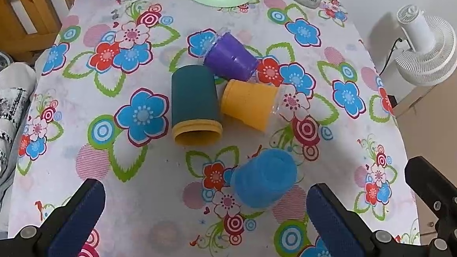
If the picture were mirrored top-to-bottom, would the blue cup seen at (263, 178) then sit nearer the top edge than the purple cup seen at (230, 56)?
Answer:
Yes.
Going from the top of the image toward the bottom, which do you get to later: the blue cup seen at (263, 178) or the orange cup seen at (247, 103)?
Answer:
The blue cup.
